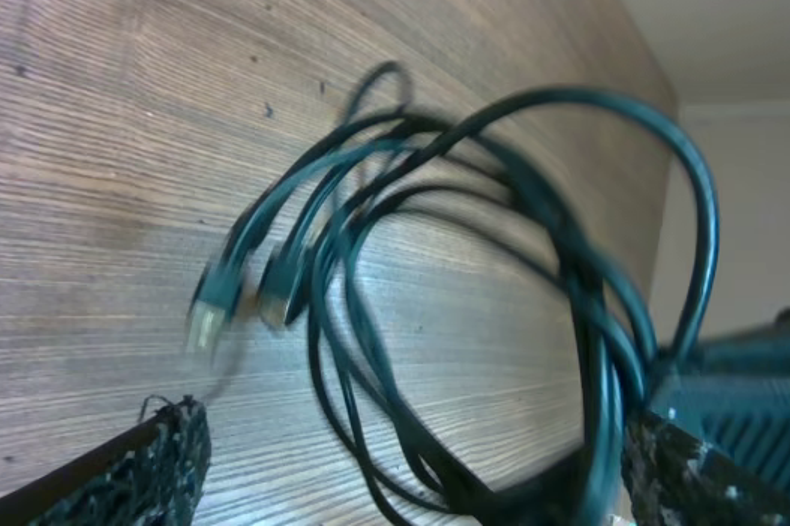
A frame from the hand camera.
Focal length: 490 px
Which way is the plug at 215,288 from the fingertips, left or right, and how far? Answer: left by 11.0 centimeters
Question for the scene: gripper goes 6.7 centimeters ahead in its facing direction — is the plug at 215,288 still beyond it? Write 1 for yes and 0 for no. Answer: 1
